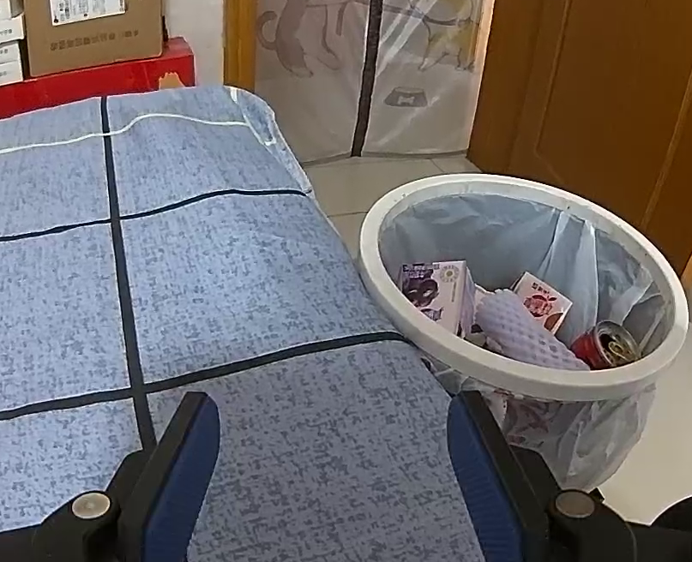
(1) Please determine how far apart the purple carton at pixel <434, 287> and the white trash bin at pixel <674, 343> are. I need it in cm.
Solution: around 17.3 centimetres
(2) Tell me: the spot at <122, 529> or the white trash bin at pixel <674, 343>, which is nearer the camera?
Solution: the spot at <122, 529>
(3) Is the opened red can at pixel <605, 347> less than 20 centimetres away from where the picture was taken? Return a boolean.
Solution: false
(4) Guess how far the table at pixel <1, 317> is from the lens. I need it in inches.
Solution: around 10.3 inches
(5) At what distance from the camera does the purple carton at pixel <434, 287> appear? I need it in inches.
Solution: around 14.7 inches
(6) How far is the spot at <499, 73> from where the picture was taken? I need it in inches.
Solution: around 57.2 inches
